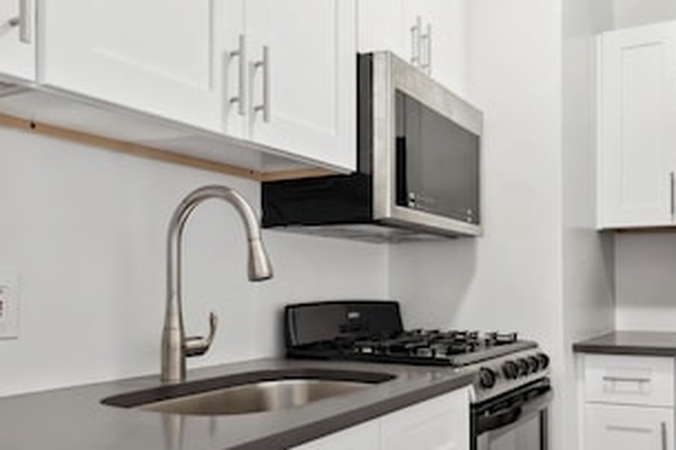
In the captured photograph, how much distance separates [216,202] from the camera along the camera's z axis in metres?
1.86

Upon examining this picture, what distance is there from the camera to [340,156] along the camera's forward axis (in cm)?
175

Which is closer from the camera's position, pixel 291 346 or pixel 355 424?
pixel 355 424

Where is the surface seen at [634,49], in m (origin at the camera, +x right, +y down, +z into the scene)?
(1.19, -0.70, 2.52)

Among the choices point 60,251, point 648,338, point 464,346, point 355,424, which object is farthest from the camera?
point 648,338

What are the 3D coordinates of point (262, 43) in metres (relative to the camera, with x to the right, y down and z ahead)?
(-0.15, -0.39, 1.53)

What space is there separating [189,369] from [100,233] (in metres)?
0.41

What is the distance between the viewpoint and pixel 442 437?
58.0 inches

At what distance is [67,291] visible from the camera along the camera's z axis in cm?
150

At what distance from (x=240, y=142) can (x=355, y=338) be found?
36.7 inches

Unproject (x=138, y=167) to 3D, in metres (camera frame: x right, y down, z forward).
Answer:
(-0.45, -0.13, 1.67)

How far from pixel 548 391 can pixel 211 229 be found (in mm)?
1171

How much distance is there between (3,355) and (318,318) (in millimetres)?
929

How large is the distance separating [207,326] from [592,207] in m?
1.58

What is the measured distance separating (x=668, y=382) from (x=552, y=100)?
107 cm

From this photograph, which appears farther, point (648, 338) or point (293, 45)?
point (648, 338)

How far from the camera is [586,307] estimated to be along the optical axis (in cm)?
239

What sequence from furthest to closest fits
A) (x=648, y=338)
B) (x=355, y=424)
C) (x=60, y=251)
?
(x=648, y=338) → (x=60, y=251) → (x=355, y=424)

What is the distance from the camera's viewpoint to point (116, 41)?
4.04 feet

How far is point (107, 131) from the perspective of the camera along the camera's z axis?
59.9 inches

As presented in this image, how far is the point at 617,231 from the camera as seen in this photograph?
2.72 metres

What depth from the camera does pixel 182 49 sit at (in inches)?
53.4

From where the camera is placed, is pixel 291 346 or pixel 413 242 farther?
pixel 413 242
